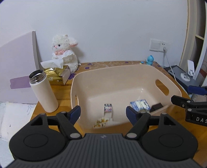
camera proximity the small patterned box at pixel (107,108) vs the wooden table at pixel (62,93): The small patterned box
depth at the blue-and-white packet at pixel (140,105): 30.5 centimeters
Euclidean the blue-and-white packet at pixel (140,105)–the wooden table at pixel (62,93): 32.0 centimeters
point (71,123) camera depth: 7.6 centimeters
farther from camera (point (109,103) vs point (147,153)): Point (109,103)
